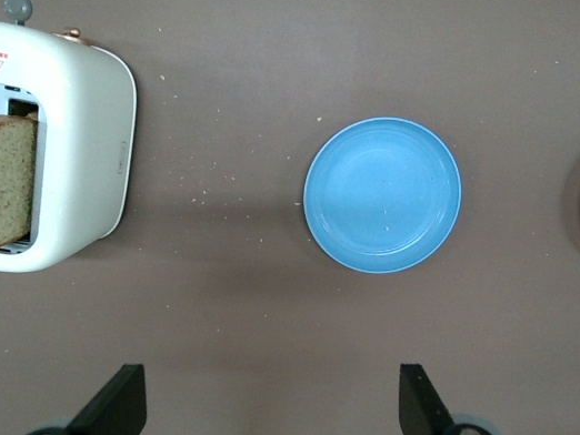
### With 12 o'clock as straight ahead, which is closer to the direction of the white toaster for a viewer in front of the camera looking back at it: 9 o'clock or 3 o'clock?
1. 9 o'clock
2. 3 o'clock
2. 3 o'clock

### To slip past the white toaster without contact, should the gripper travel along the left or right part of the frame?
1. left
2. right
2. right

